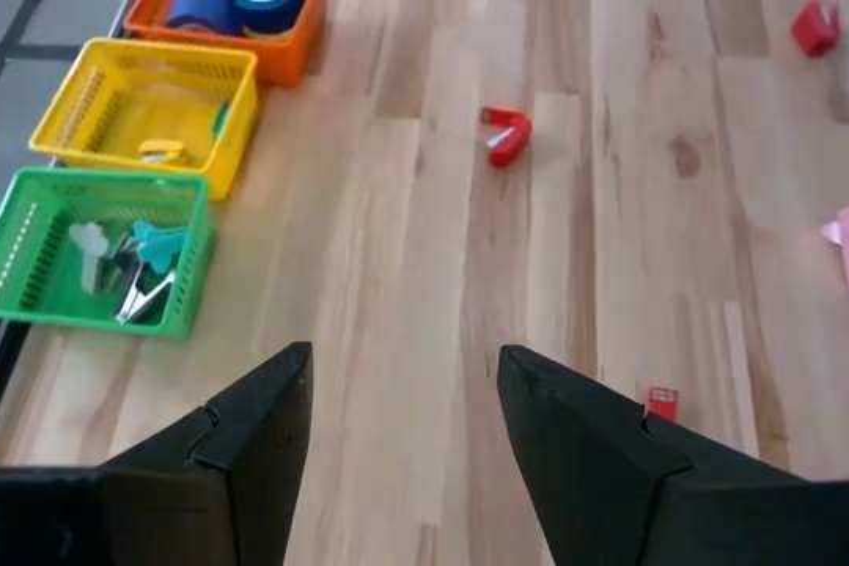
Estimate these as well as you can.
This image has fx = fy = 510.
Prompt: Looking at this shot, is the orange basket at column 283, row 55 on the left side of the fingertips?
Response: Yes

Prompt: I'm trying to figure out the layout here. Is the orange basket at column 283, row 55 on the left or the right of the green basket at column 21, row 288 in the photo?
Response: Right

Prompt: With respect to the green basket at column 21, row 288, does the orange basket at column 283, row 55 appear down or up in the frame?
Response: Up

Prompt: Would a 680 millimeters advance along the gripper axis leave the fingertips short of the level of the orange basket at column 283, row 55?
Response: No

